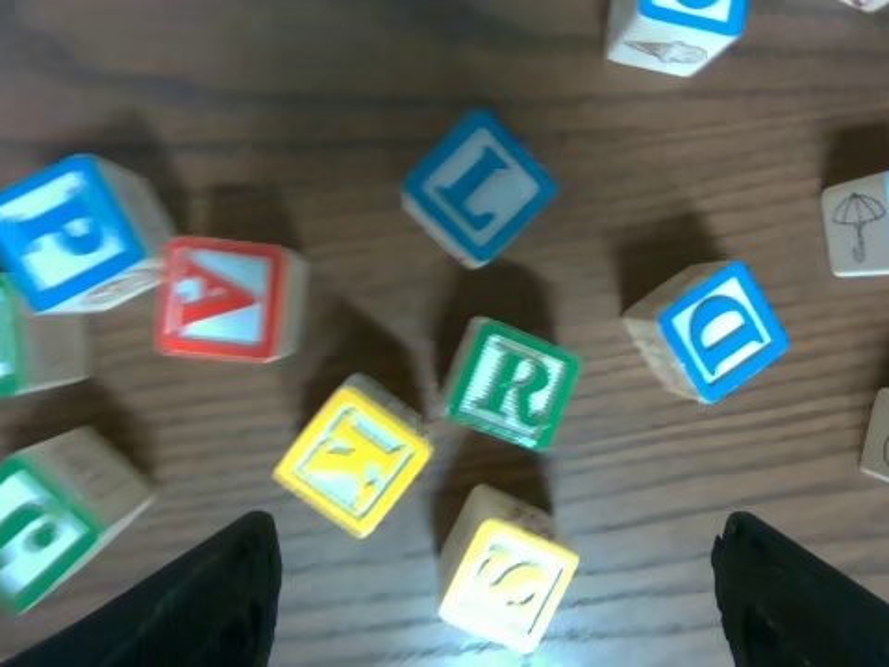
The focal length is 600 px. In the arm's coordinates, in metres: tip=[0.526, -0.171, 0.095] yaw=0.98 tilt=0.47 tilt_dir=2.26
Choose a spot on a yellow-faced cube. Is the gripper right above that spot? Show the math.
Yellow-faced cube: pixel (354, 460)
Where the gripper would land: (446, 437)
Error right in the image ≈ -0.025 m
Error up in the image ≈ 0.000 m
Image right, in the arm's axes = (cos(yaw), sin(yaw)) = (cos(0.98), sin(0.98)) = (0.557, 0.830)
Image up, in the arm's axes = (-sin(yaw), cos(yaw)) = (-0.830, 0.557)
Move = error right × image right + error up × image up = -0.025 × (0.557, 0.830) + 0.000 × (-0.830, 0.557) = (-0.014, -0.021) m
New position = tip + move = (0.526, -0.171) + (-0.014, -0.021) = (0.512, -0.192) m
Distance to move = √((-0.014)² + (-0.021)²) = 0.025 m
Lined up (within 0.02 m)? 0.025 ≥ 0.02, so no
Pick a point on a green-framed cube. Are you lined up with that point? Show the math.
Green-framed cube: pixel (512, 380)
Where the gripper would land: (446, 437)
Error right in the image ≈ 0.016 m
Error up in the image ≈ 0.021 m
Image right, in the arm's axes = (cos(yaw), sin(yaw)) = (cos(0.98), sin(0.98)) = (0.557, 0.830)
Image up, in the arm's axes = (-sin(yaw), cos(yaw)) = (-0.830, 0.557)
Move = error right × image right + error up × image up = 0.016 × (0.557, 0.830) + 0.021 × (-0.830, 0.557) = (-0.009, 0.025) m
New position = tip + move = (0.526, -0.171) + (-0.009, 0.025) = (0.517, -0.146) m
Distance to move = √((-0.009)² + 0.025²) = 0.027 m
Lined up (within 0.02 m)? 0.027 ≥ 0.02, so no
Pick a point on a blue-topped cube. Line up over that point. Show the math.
Blue-topped cube: pixel (478, 188)
Where the gripper would land: (446, 437)
Error right in the image ≈ 0.006 m
Error up in the image ≈ 0.072 m
Image right, in the arm's axes = (cos(yaw), sin(yaw)) = (cos(0.98), sin(0.98)) = (0.557, 0.830)
Image up, in the arm's axes = (-sin(yaw), cos(yaw)) = (-0.830, 0.557)
Move = error right × image right + error up × image up = 0.006 × (0.557, 0.830) + 0.072 × (-0.830, 0.557) = (-0.056, 0.045) m
New position = tip + move = (0.526, -0.171) + (-0.056, 0.045) = (0.470, -0.126) m
Distance to move = √((-0.056)² + 0.045²) = 0.072 m
Lined up before moving (within 0.02 m)? 0.072 ≥ 0.02, so no
